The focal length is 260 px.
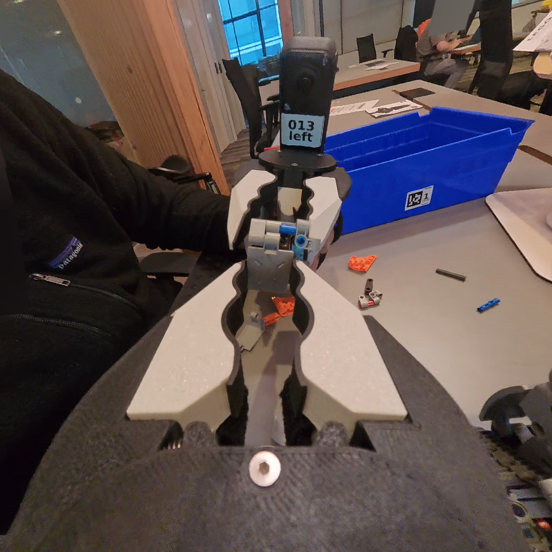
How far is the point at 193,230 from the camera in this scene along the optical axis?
1.361 feet

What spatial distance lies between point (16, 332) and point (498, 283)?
47.2cm

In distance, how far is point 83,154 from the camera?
326mm

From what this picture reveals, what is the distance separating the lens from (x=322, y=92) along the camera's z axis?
223 mm

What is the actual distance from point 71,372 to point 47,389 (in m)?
0.021

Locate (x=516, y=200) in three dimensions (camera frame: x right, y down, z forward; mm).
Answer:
(357, -111, 409)

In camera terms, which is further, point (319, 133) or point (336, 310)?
point (319, 133)

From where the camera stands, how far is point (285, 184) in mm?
247

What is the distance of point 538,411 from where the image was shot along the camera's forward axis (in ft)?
0.382

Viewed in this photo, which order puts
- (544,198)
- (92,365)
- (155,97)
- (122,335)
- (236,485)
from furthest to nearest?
(155,97) → (544,198) → (122,335) → (92,365) → (236,485)

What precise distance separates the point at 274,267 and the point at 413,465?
0.102 meters

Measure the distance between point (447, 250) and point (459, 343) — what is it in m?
0.154

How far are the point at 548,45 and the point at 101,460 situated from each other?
1.893 ft

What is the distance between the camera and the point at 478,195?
1.424ft

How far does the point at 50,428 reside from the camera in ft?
0.729

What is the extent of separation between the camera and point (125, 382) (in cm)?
6.7

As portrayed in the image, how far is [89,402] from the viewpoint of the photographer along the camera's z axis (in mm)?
62

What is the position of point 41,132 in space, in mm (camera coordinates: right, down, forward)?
(-255, -155, 283)

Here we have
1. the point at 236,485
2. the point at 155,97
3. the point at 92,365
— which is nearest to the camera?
the point at 236,485

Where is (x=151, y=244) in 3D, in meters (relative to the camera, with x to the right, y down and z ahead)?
(-0.216, -0.053, 0.446)

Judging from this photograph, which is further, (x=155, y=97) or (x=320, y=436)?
(x=155, y=97)

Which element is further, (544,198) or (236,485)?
(544,198)

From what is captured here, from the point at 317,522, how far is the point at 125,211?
427 millimetres
